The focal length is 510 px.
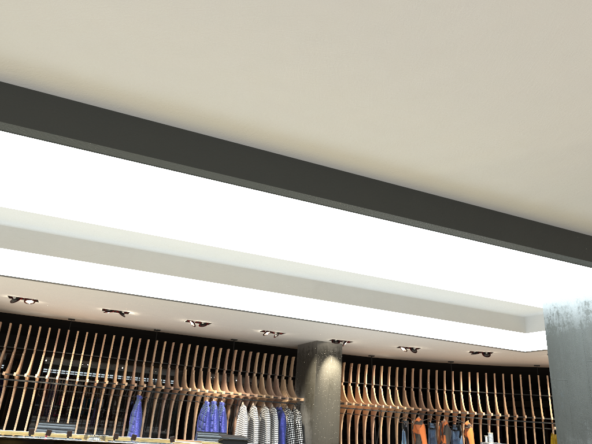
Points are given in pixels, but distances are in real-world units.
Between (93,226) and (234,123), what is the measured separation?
2653 millimetres

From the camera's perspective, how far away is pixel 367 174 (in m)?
3.60

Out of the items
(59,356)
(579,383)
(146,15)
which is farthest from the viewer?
(59,356)

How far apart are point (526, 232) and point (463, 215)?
63cm

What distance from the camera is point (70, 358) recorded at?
16.7m

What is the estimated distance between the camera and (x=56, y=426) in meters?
6.93

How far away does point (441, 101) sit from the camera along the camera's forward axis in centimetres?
273

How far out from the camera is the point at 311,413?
1098 cm

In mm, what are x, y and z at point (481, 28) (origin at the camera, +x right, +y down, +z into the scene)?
(803, -797, 2214)

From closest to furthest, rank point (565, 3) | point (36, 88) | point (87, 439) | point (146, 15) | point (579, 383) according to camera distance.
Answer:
point (565, 3) < point (146, 15) < point (36, 88) < point (579, 383) < point (87, 439)

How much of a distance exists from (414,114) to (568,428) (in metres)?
4.00

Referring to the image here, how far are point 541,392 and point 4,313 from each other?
19723 mm

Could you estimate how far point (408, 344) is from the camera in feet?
36.5

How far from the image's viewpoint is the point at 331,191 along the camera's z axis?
137 inches

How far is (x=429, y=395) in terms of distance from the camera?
1282cm

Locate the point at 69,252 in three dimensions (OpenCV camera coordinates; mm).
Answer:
(-2389, 420, 5411)

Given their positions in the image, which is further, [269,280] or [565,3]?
[269,280]

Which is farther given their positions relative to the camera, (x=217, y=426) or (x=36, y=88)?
(x=217, y=426)

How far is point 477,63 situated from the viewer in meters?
2.42

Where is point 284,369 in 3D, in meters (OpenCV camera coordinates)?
(-0.29, 3.76, 12.36)

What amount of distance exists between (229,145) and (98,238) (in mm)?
2808

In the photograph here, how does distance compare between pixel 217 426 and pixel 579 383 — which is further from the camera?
pixel 217 426

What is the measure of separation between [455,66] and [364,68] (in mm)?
431
